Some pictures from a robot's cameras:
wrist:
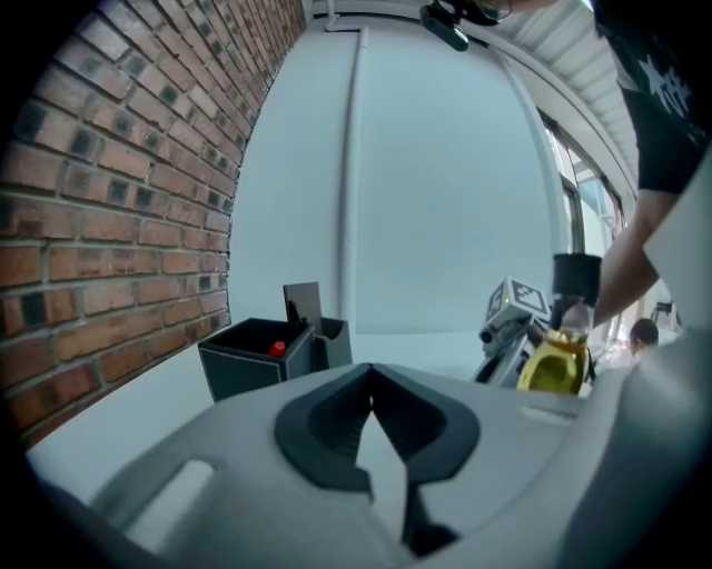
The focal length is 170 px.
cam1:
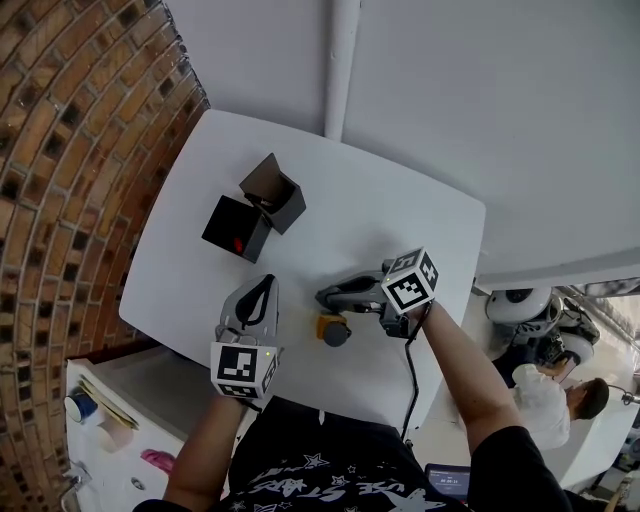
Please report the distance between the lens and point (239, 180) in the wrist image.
440 mm.
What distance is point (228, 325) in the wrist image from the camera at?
462 mm.
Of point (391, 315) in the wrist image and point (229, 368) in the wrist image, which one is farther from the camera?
Point (391, 315) in the wrist image.
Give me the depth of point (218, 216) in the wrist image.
391 mm.
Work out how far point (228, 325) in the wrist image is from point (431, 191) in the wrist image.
775 mm.
